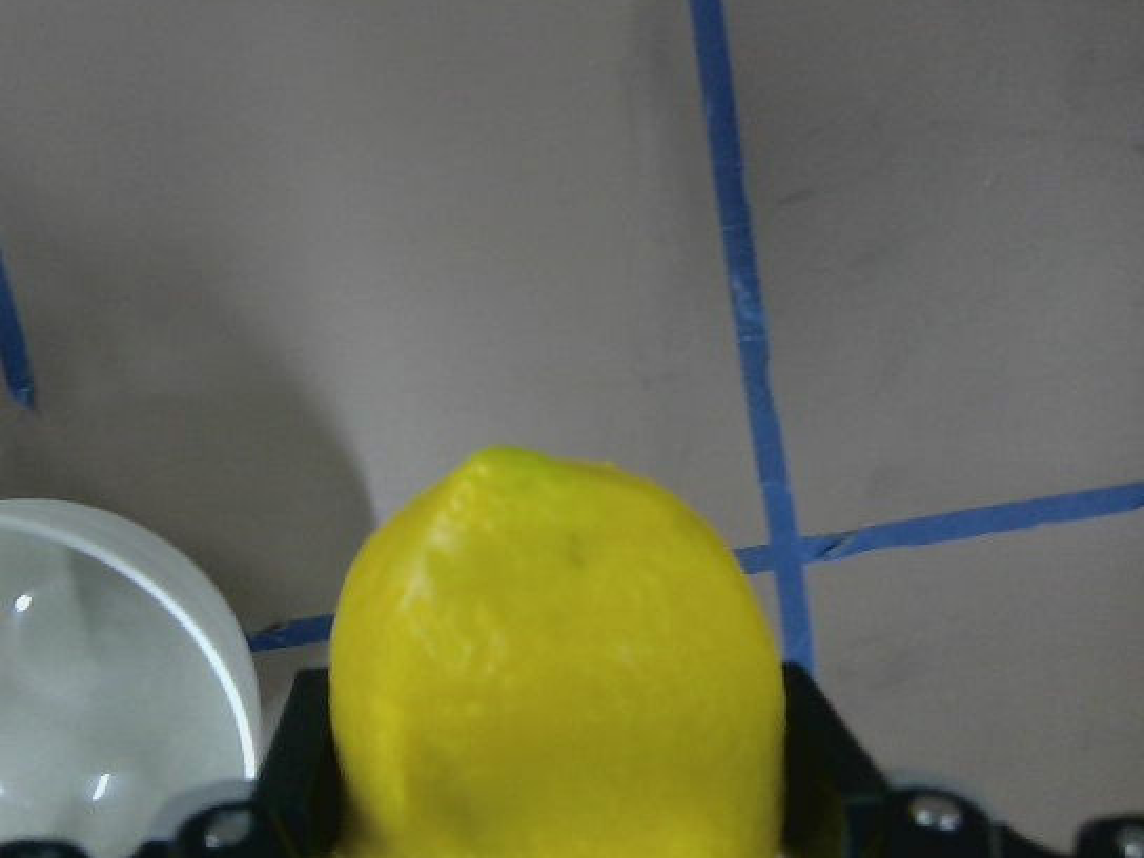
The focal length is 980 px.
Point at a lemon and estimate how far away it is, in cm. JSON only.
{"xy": [558, 684], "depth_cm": 12.8}
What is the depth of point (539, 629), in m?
0.130
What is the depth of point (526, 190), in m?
0.312
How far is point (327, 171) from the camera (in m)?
0.313
